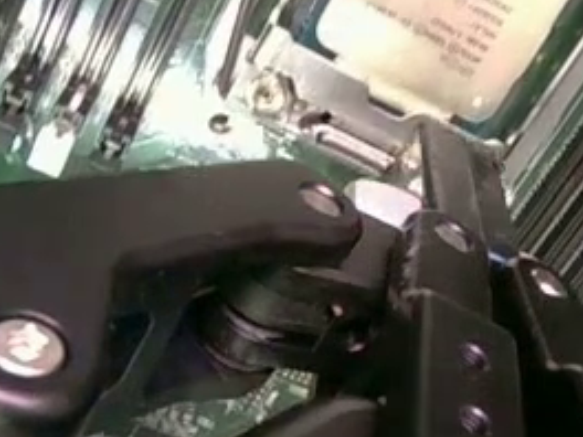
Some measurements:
Which one's further back, point column 467, row 259 or the cpu @ column 453, row 12? cpu @ column 453, row 12
quick check: point column 548, row 76 or point column 155, row 243 closer to cam? point column 155, row 243
Checking: how far is point column 559, row 3 from my camera right now? Report lengths in centimetres. Number only. 17.7
What's the range from the camera to point column 528, row 43? Report lengths in centimetres. Number only. 18.1
Say whether point column 312, row 155 is located less than 40 centimeters from the camera that shot this. yes
Estimate how far from the lens point column 526, row 215 is. Report lengths in centimetres. Number only. 20.7
